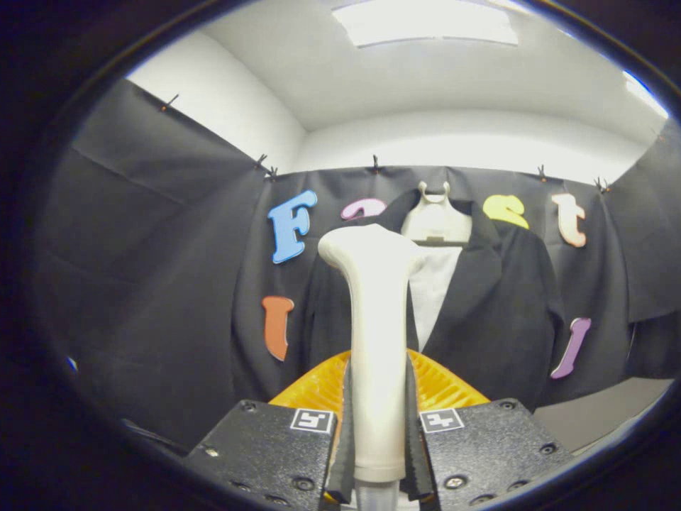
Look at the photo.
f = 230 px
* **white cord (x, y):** Not in this picture.
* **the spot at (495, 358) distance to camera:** 219 millimeters.
